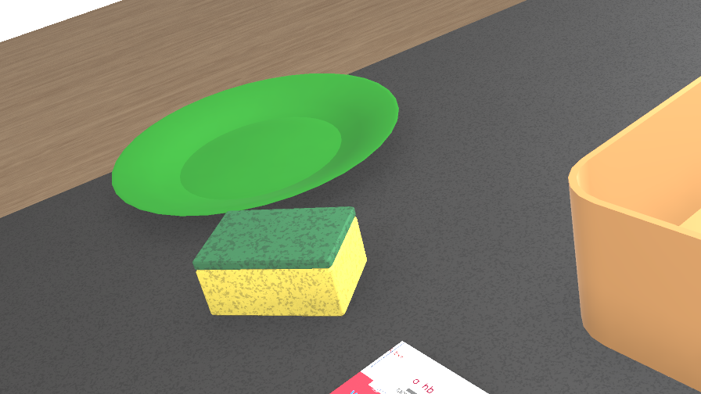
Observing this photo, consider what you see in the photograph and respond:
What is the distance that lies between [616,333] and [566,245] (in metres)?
0.096

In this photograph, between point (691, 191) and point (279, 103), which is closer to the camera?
point (691, 191)

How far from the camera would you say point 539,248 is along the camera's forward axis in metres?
0.501

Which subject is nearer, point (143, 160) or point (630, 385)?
point (630, 385)

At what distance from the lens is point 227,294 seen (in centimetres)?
49.7

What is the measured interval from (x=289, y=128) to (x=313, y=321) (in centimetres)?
26.0

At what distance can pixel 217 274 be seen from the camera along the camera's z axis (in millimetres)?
490

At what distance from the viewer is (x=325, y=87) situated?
29.07 inches

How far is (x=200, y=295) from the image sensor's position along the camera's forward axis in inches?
20.99

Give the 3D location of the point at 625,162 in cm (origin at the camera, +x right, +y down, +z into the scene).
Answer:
(14.0, -1.8, 43.3)

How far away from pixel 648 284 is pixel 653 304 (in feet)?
0.035

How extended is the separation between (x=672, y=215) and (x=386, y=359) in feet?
0.606

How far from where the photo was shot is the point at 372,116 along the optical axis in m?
0.671

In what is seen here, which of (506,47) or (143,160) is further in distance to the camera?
(506,47)

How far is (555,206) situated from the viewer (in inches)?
21.08

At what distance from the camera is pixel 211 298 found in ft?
1.647

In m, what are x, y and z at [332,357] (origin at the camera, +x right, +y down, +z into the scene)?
(-0.010, 0.086, 0.456)
